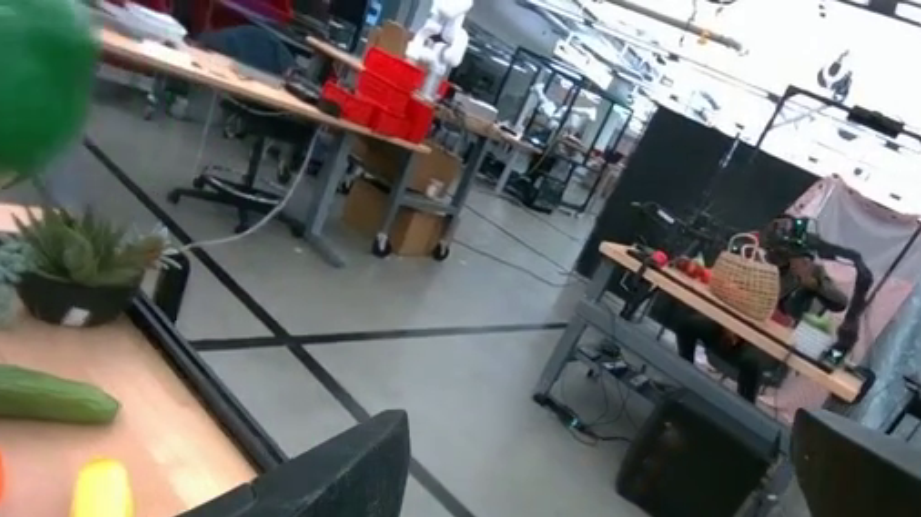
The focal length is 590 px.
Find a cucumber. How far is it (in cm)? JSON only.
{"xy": [13, 392], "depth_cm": 42.4}
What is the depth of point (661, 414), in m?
2.391
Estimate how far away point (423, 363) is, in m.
2.673
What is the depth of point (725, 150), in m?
3.957
